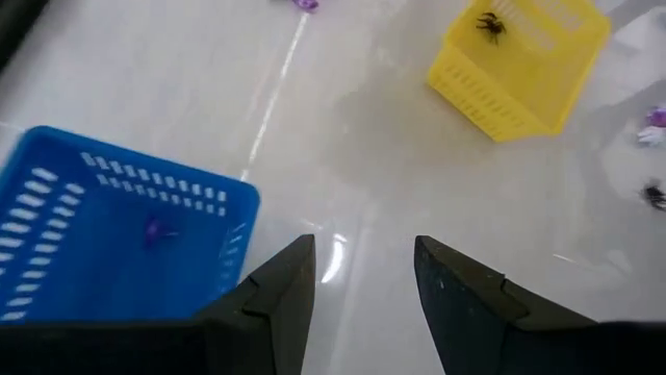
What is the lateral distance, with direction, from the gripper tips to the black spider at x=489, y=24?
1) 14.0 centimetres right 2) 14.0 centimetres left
1) 14.0 centimetres right
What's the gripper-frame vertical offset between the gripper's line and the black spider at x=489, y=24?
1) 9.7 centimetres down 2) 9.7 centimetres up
2) 9.7 centimetres up
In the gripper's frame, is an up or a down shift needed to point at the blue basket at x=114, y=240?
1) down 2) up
1) down
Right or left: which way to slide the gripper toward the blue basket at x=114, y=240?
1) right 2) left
2) left
